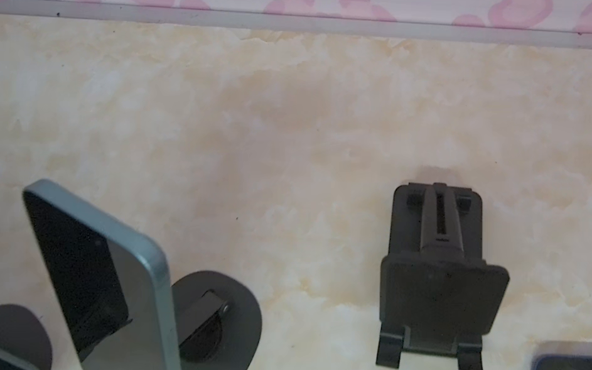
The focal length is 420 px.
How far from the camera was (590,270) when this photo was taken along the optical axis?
0.917 ft

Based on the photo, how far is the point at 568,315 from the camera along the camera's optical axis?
0.898 ft

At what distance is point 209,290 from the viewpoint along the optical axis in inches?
13.04

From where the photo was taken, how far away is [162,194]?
14.97 inches

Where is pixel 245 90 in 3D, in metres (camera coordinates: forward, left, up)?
(0.400, 0.042, 0.081)

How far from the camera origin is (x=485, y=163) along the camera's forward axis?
0.33 m

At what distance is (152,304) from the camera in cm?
19.0

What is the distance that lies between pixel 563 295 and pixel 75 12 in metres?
0.53

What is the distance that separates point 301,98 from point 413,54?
11.1 centimetres

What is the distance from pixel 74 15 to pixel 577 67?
0.50 metres

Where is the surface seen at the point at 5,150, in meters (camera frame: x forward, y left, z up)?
(0.429, 0.243, 0.031)

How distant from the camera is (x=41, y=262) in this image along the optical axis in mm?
382

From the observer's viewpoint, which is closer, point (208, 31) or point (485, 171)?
point (485, 171)

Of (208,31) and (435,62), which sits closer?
(435,62)

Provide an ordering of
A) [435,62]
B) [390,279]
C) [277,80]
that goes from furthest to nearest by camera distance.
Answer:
[277,80] → [435,62] → [390,279]

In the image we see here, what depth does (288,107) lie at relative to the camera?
0.38 meters

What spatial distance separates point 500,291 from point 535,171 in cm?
14.8

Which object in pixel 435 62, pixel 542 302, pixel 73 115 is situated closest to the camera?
pixel 542 302

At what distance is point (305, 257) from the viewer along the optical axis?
1.097ft

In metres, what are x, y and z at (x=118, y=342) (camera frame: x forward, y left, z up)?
(0.234, 0.082, -0.071)

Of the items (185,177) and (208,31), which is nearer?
(185,177)

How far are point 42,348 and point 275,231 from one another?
17.8 centimetres

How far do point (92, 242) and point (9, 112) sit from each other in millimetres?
319
